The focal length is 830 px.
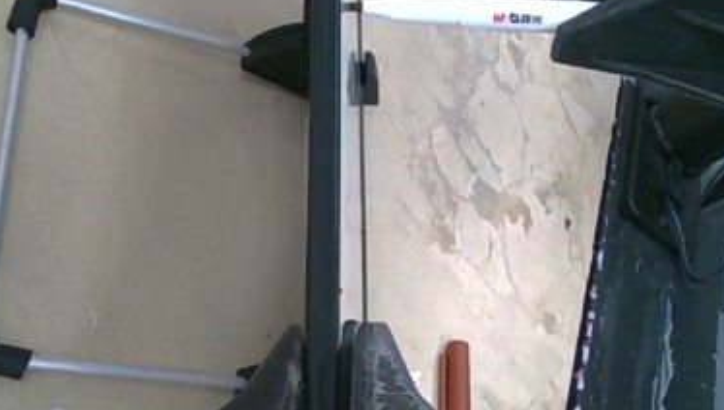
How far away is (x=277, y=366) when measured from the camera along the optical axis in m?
0.118

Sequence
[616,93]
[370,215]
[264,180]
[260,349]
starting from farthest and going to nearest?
[616,93] > [370,215] > [264,180] > [260,349]

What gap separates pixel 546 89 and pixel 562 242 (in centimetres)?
11.2

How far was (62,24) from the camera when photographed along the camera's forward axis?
345 millimetres

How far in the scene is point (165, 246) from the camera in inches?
13.13

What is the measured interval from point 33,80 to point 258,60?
0.104 m

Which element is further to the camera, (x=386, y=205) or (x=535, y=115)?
(x=535, y=115)

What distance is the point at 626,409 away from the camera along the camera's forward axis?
1.514 ft

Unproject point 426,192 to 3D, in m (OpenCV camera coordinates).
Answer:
(0.034, -0.007, 0.437)

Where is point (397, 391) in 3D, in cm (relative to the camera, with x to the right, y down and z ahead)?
(0.5, 2.4, 10.8)

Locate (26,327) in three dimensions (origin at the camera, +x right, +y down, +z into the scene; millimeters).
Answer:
(-115, 42, 289)

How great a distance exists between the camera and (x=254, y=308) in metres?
0.348

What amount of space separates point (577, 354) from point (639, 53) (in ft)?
0.828

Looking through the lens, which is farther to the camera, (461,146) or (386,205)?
(461,146)

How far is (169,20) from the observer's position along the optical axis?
379 mm

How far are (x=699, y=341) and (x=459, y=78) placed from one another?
23.2 centimetres

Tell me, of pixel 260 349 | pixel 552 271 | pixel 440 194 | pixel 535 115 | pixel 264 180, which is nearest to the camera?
pixel 260 349

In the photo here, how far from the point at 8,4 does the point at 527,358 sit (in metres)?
0.297

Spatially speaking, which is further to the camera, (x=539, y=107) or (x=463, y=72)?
(x=539, y=107)

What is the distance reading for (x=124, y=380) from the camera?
304 millimetres

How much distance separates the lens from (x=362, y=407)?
102 millimetres

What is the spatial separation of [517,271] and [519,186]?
5.6cm

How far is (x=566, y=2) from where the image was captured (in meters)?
0.249
